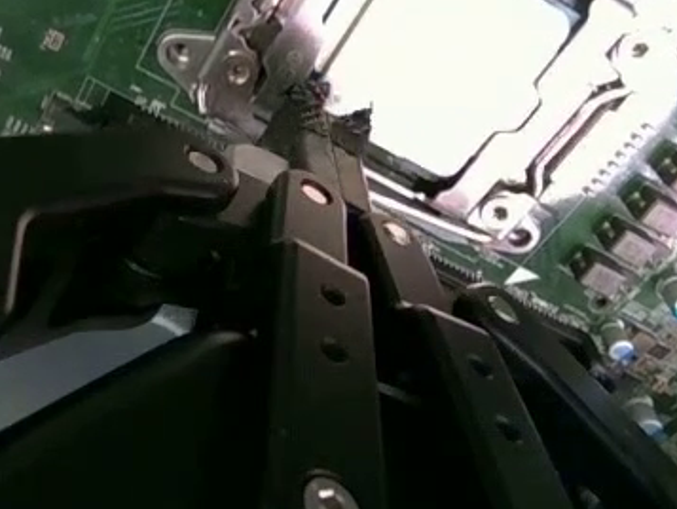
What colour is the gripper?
Mostly black

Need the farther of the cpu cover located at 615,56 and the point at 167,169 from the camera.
the cpu cover located at 615,56

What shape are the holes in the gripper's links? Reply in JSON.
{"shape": "round"}

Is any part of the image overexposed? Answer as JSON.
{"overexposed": true}

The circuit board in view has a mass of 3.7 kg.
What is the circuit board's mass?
The circuit board has a mass of 3.7 kg.

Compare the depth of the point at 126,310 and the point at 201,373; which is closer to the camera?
the point at 201,373

